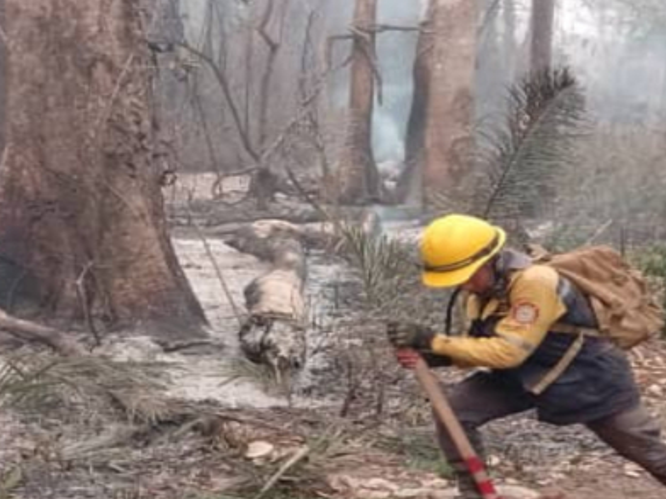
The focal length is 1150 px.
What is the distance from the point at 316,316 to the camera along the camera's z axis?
25.4 feet

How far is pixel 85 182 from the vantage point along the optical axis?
6874mm

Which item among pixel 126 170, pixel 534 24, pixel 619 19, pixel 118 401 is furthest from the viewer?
pixel 619 19

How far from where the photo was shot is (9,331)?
20.5 feet

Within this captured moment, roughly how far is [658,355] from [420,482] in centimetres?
284

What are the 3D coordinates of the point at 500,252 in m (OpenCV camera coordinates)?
(0.61, 0.01, 4.17)

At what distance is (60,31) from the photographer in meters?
6.80

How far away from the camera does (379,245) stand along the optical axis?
6.82 m

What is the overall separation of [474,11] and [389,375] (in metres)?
6.46

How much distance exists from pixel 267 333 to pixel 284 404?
64cm

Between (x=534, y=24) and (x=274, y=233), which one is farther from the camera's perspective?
(x=534, y=24)

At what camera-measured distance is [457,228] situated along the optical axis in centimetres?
407

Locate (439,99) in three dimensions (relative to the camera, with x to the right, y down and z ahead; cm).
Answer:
(108, -153, 1161)

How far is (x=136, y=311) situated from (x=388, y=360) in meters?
1.60

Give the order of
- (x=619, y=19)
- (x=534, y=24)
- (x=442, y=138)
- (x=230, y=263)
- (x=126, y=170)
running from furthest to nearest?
(x=619, y=19), (x=534, y=24), (x=442, y=138), (x=230, y=263), (x=126, y=170)

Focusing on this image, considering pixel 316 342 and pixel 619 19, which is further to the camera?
pixel 619 19

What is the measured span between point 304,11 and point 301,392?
86.6ft

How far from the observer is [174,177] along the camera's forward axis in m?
8.21

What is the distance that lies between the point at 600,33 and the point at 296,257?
42277 mm

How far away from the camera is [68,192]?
6914 mm

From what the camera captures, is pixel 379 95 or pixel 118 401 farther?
pixel 379 95

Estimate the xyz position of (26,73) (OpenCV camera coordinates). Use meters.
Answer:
(-1.84, -1.06, 6.91)

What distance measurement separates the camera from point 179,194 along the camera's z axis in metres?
13.1
